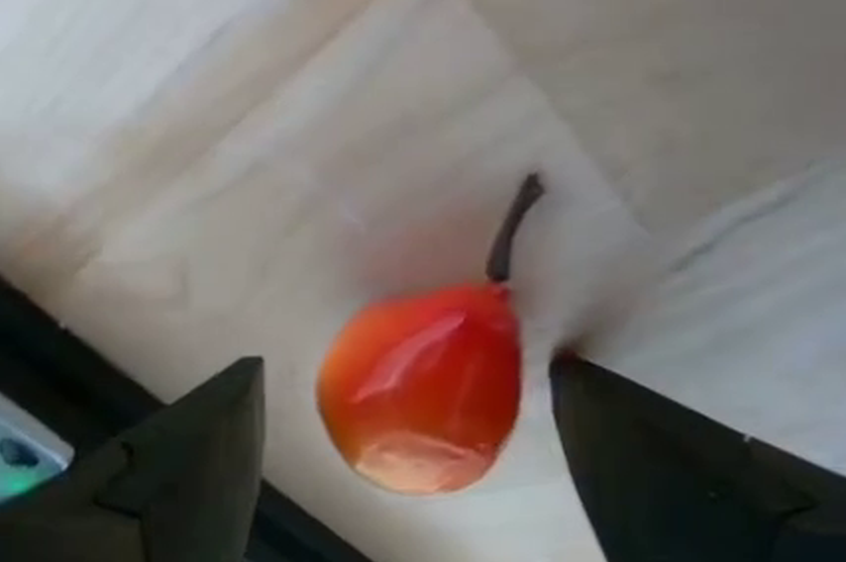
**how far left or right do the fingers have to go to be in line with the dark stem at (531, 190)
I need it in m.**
0.013 m right

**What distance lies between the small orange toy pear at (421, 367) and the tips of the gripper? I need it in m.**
0.020 m

